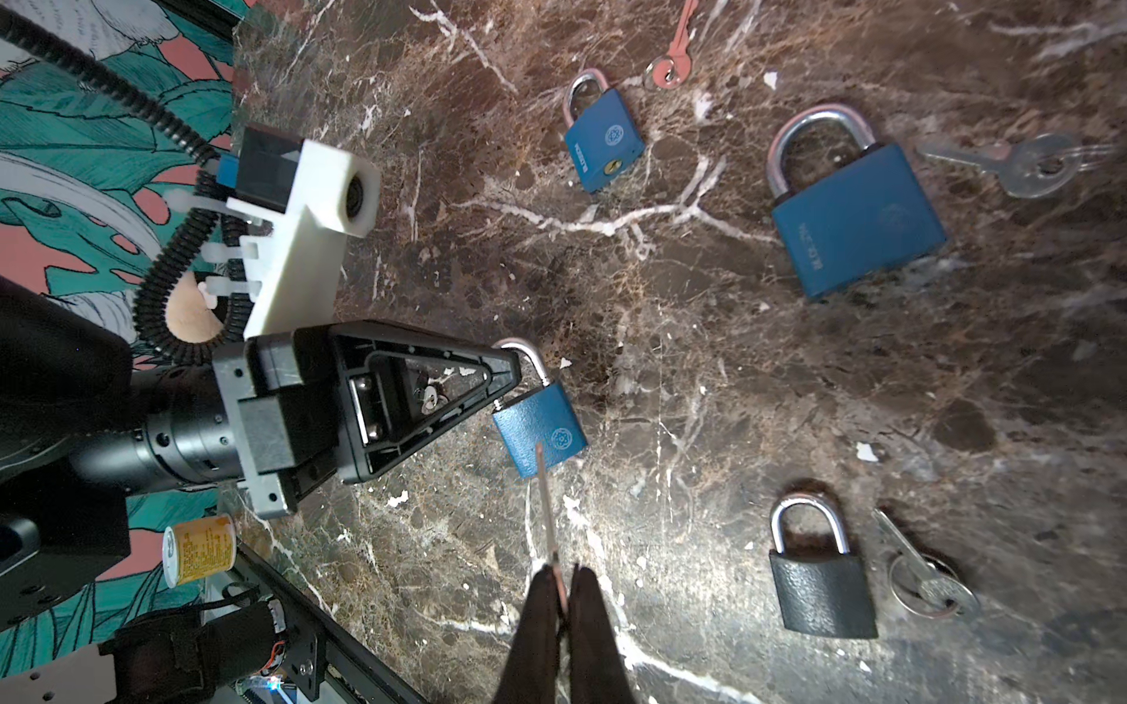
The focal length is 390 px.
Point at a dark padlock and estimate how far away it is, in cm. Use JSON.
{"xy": [819, 582], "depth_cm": 15.5}
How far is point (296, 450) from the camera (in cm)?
14.9
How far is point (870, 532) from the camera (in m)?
0.155
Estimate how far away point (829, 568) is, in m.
0.154
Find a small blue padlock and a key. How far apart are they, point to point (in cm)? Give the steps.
Small blue padlock: pixel (604, 142), depth ≈ 21.0 cm
Key: pixel (1027, 169), depth ≈ 13.2 cm
Offset across the image ≈ 14.2 cm
Depth offset = 21.0 − 13.2 = 7.8 cm
Distance = √(offset across the image² + depth offset²) = √(14.2² + 7.8²) = 16.2 cm
